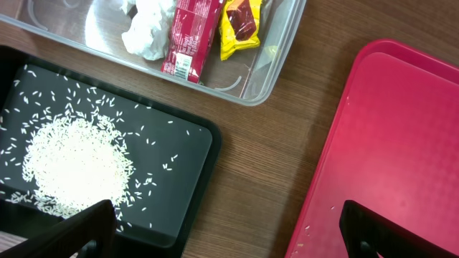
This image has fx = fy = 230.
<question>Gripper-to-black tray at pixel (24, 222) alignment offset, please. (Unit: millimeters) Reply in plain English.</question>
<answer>243 millimeters left and 147 millimeters down to line up with the black tray at pixel (24, 222).</answer>
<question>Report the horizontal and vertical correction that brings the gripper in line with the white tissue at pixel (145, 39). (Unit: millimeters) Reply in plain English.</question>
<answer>Approximately 87 millimeters left and 50 millimeters up.</answer>
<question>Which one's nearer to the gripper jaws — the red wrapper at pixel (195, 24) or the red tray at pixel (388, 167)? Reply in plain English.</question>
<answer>The closer one is the red wrapper.</answer>
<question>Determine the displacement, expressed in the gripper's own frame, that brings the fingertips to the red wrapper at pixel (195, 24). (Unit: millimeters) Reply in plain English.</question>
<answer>In the gripper's own frame, the offset from the fingertips to the red wrapper at pixel (195, 24) is 37 millimeters left, 64 millimeters up and 205 millimeters forward.</answer>
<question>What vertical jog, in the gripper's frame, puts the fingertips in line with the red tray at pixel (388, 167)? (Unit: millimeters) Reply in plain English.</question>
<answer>In the gripper's own frame, the vertical correction needed to align with the red tray at pixel (388, 167) is 121 millimeters down.</answer>
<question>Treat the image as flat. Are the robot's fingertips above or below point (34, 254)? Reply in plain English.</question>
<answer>The robot's fingertips appear above point (34, 254) in the image.</answer>
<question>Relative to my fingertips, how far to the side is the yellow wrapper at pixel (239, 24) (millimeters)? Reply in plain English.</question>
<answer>For the yellow wrapper at pixel (239, 24): 11 millimeters right.</answer>
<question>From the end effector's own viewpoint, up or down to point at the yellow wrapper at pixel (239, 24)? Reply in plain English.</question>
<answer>Looks like up.</answer>
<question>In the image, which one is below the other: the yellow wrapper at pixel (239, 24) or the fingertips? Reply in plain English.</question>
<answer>The fingertips appear below the yellow wrapper at pixel (239, 24) in the image.</answer>
